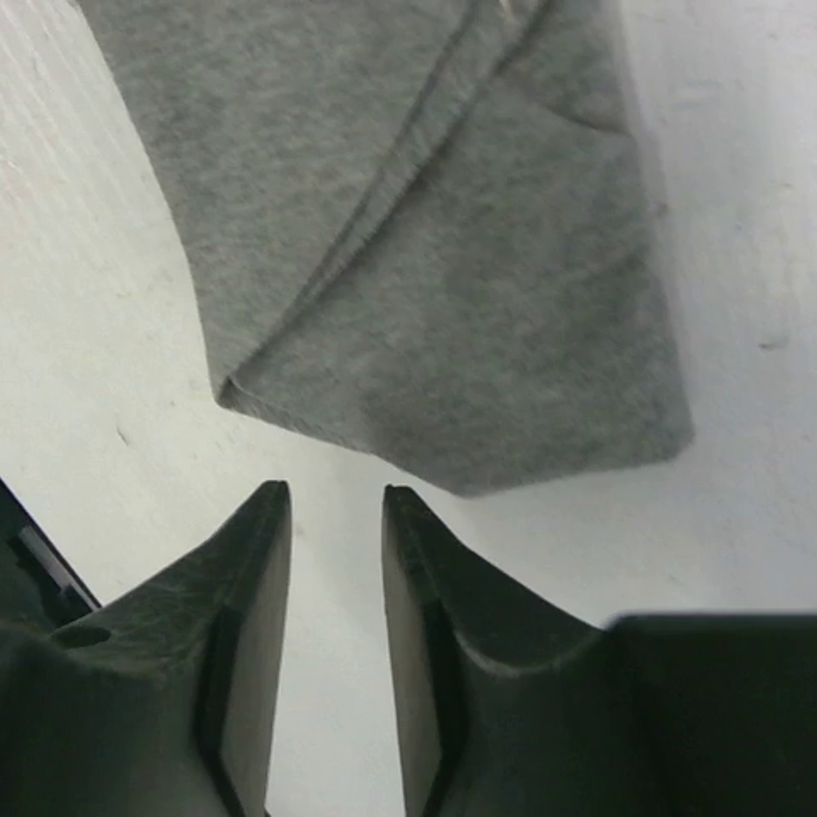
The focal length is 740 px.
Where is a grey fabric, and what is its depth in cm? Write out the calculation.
Location: (392, 145)
Endpoints: (191, 266), (638, 177)
Size in pixels = √((638 − 191)² + (266 − 177)²) = 456 px
Physical size ≈ 9.3 cm
Distance = focal length × physical size ÷ size in pixels = 740 × 9.3 ÷ 456 = 15.1 cm
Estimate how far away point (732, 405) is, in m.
0.160
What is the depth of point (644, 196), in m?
0.137
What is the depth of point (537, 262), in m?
0.145
